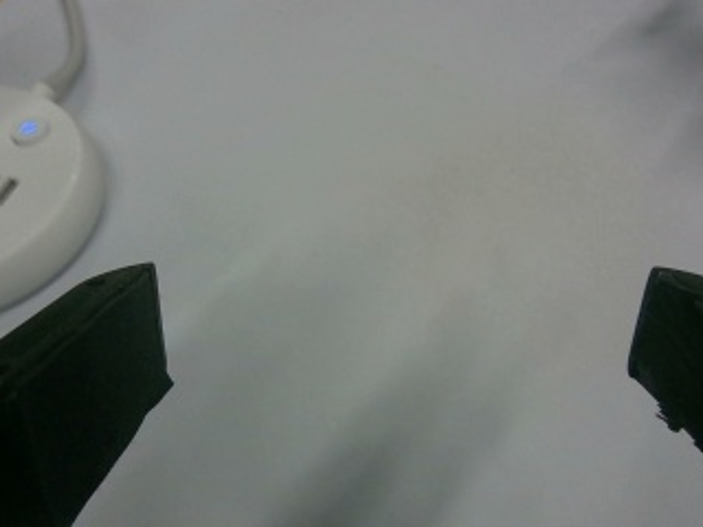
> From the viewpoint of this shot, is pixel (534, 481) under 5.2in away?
No
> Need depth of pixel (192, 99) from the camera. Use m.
It's about 0.270m away.
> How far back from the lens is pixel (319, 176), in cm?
It's 24.7cm away.
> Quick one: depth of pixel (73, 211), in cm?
That's 20.2cm.
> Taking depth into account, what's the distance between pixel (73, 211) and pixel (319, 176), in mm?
Close to 114mm.
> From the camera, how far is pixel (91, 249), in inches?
Its depth is about 8.6in.
